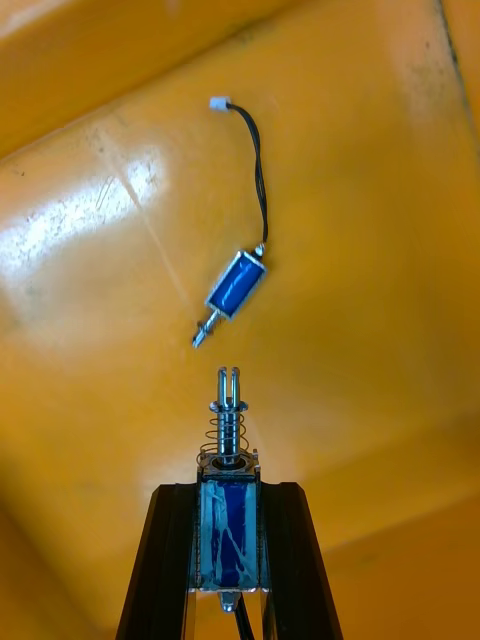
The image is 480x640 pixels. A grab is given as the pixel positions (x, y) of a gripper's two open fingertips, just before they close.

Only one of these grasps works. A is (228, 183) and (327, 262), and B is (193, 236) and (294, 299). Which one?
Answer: B

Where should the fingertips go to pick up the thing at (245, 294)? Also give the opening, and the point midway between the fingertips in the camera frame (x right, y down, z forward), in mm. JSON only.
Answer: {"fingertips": [[202, 259], [267, 304]], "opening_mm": 38, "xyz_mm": [2, -13, 188]}

